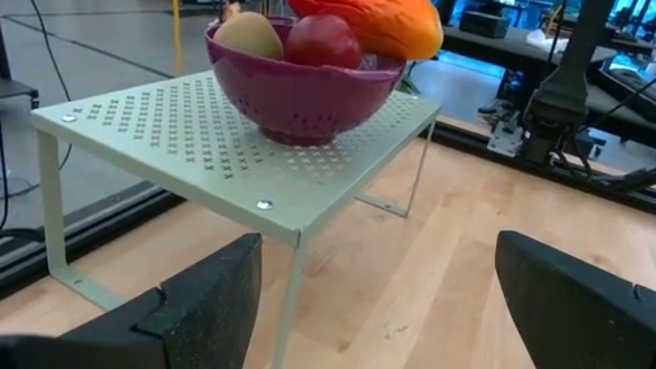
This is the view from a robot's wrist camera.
> Is point (x=524, y=204) more remote from the camera than point (x=441, y=92)? Write 1 for yes and 0 for no.
0
> Depth to point (x=329, y=244), please. (Unit: mm)
470 mm
> Say the depth of point (x=617, y=125). (Unit: mm)
993 mm
> Is it point (x=63, y=48) or point (x=541, y=213) that's closer to the camera?
point (x=541, y=213)
> Camera distance of point (x=75, y=51)? (Unit: mm)
3431 mm
> How far is point (x=617, y=125) to point (x=441, y=92)? (Unit: mm)
2625 mm
> How far would I have to move to get from point (x=524, y=204) to point (x=541, y=213) in a straight line? (Unit: mm)
27 mm
